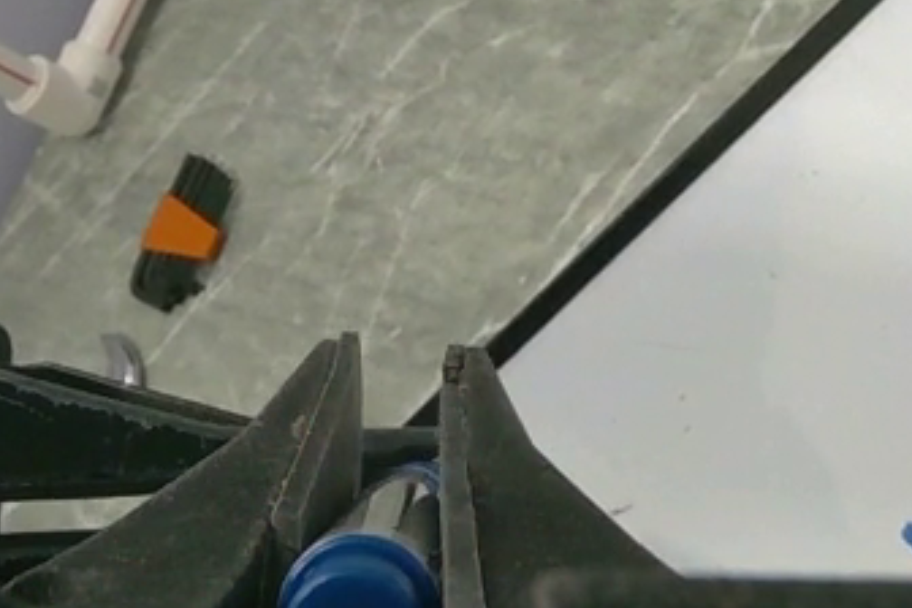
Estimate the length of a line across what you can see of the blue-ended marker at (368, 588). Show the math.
True size ≈ 1.1 cm
Edges: (279, 591), (437, 586)
Apparent size = √((437 − 279)² + (591 − 586)²) = 158 px
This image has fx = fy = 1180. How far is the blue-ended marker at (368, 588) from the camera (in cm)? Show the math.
Depth = focal length × true size / apparent size = 1180 × 1.1 / 158 = 8.2 cm
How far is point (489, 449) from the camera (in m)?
0.107
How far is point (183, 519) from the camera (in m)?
0.090
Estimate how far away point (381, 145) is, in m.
0.538
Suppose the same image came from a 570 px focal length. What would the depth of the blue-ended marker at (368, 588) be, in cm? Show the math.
Depth = focal length × true size / apparent size = 570 × 1.1 / 158 = 4.0 cm
